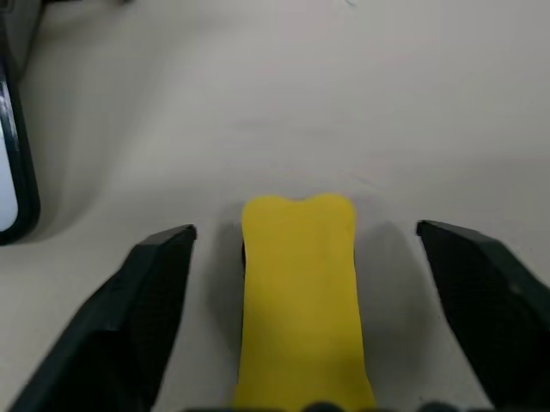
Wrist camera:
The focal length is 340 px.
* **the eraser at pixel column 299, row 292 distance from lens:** 0.095 m
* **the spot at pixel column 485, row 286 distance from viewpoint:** 0.071 m
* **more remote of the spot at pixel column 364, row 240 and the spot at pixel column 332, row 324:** the spot at pixel column 364, row 240
